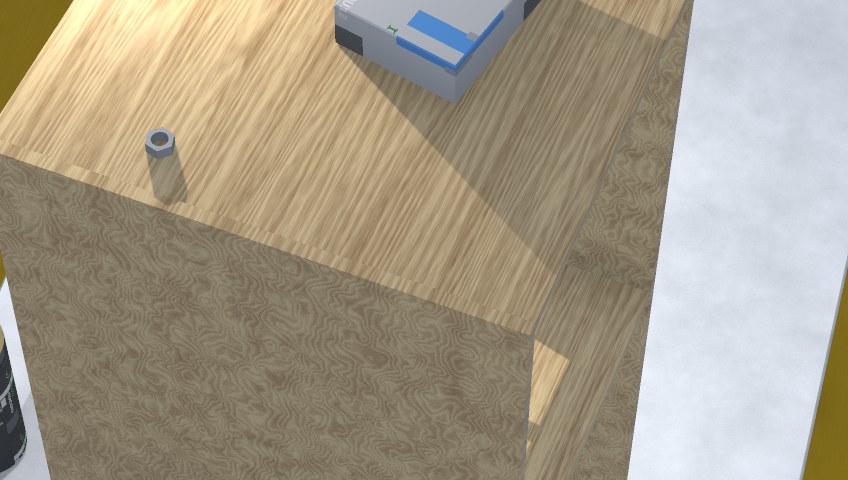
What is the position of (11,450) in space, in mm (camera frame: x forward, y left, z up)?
(1747, 279, -142)

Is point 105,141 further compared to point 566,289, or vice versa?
point 566,289

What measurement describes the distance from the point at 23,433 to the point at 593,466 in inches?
15.31

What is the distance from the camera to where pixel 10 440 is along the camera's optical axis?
1.74 m

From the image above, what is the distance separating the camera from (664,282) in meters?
1.86

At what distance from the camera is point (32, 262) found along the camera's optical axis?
1.30 metres

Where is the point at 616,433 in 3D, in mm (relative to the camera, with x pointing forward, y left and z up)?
(1652, -123, -124)

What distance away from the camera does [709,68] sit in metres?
1.98

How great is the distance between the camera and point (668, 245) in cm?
187.8

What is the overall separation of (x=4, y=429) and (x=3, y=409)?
0.02m

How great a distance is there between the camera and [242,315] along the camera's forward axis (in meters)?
1.26

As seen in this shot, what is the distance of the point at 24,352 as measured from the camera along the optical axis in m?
1.38

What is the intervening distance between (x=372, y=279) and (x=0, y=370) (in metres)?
0.55

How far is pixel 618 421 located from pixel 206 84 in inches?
19.12

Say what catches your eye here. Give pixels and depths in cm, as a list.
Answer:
- nut [160,136]: 123.3 cm

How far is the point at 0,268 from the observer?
294.3 cm

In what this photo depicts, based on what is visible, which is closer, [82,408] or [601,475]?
[82,408]

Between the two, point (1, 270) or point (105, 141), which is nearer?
point (105, 141)
